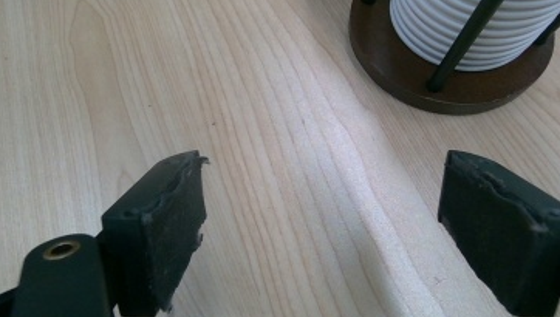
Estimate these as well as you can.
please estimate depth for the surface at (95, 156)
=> 17.8 cm
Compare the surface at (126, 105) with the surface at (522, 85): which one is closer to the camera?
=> The surface at (522, 85)
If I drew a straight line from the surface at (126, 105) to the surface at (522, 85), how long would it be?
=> 20.7 cm
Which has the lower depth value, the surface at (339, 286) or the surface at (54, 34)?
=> The surface at (339, 286)
